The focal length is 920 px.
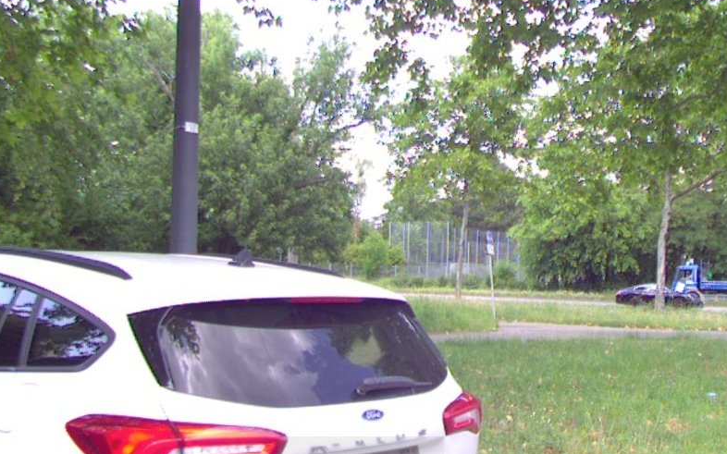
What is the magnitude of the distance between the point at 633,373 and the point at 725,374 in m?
1.62

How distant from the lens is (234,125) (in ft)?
85.7

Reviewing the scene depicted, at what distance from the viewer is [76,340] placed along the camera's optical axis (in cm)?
315

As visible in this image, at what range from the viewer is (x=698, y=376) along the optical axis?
10.6 metres

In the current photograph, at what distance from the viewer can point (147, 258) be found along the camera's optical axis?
3632mm

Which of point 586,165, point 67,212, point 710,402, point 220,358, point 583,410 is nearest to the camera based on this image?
point 220,358

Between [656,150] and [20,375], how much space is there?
53.0ft

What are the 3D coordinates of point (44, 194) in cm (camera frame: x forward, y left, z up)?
(2040, 689, 65)

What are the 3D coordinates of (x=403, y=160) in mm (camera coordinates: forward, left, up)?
(45329, -2003, 3134)

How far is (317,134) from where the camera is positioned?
28.3 m

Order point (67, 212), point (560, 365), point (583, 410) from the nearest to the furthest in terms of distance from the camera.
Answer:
1. point (583, 410)
2. point (560, 365)
3. point (67, 212)

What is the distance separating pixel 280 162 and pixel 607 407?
18.5m

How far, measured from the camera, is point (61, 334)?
3226 mm

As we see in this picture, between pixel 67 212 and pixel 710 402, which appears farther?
pixel 67 212

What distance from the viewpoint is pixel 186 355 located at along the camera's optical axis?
2925 millimetres

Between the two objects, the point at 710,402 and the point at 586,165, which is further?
the point at 586,165

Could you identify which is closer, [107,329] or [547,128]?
[107,329]

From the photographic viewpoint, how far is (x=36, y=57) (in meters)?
12.2

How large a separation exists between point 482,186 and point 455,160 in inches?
63.4

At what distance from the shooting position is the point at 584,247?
209 feet

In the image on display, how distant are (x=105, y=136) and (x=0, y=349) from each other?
24.9 metres

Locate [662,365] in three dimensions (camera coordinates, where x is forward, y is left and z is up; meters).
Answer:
(12.33, -4.11, -1.82)

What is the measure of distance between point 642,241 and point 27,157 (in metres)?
48.2
